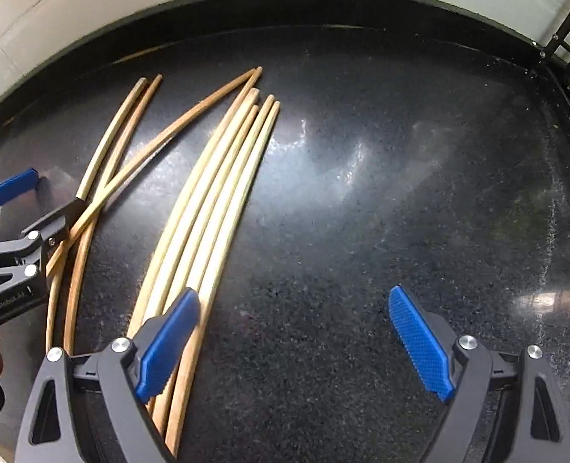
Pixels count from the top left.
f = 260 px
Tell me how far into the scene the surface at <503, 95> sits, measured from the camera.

6.3 inches

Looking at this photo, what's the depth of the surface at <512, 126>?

5.9 inches

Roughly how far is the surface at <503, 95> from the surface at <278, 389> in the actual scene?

11.8 inches

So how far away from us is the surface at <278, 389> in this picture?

4.4 inches

